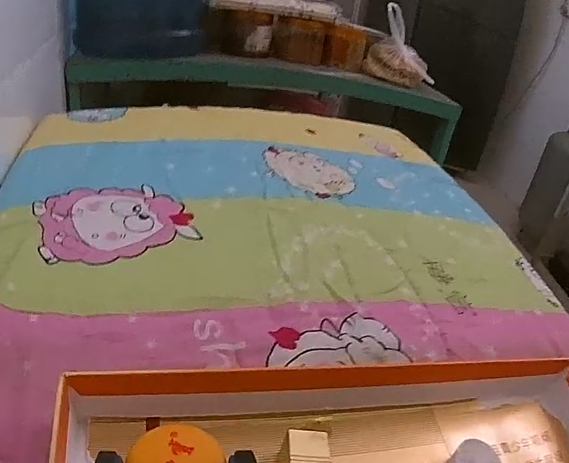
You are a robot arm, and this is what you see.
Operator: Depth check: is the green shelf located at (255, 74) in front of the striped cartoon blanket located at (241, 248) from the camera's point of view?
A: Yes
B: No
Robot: B
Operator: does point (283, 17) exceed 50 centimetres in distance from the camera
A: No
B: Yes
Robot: B
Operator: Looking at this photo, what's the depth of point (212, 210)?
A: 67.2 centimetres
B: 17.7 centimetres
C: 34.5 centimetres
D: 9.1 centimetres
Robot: C
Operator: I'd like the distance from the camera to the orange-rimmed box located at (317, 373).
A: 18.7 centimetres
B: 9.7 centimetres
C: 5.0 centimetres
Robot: A
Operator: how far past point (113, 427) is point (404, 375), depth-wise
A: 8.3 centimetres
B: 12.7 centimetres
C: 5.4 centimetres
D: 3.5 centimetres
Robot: D
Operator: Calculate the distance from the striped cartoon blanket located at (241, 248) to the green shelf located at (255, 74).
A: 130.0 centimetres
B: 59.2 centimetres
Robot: B
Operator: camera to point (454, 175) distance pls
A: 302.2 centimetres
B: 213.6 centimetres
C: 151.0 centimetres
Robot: B
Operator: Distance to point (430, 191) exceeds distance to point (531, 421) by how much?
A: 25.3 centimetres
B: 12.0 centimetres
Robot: A
